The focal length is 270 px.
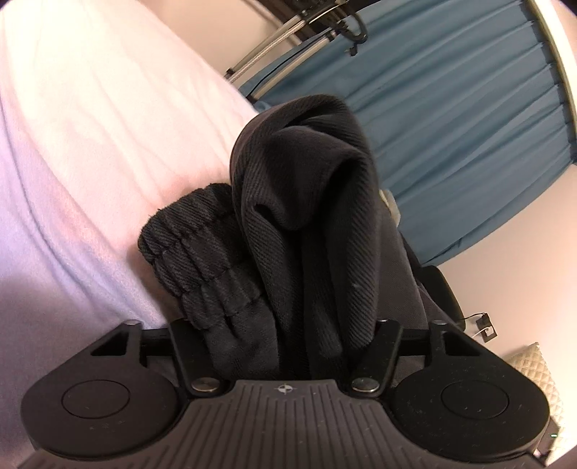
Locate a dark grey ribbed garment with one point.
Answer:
[307,188]

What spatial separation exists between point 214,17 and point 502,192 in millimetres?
2147

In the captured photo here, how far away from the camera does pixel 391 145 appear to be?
1.397 m

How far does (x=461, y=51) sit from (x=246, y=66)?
47.55 inches

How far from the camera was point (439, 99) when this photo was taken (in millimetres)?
1194

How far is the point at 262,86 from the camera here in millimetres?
981

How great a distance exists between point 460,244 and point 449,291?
0.434 meters

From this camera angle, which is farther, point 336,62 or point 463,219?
point 463,219

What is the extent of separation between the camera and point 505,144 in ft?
4.137

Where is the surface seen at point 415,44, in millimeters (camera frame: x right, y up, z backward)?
(689, 1053, -1036)

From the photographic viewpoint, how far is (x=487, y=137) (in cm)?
126.2

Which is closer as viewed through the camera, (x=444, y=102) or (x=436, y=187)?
(x=444, y=102)

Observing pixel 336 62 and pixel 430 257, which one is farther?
pixel 430 257

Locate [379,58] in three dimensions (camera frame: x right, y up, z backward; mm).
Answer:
(489, 955, -1114)

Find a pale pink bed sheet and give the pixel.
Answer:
[90,144]

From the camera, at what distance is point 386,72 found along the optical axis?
1.153m

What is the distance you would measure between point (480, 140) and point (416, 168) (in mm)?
506

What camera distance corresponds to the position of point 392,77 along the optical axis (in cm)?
116.3

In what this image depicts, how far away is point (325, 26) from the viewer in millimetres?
878
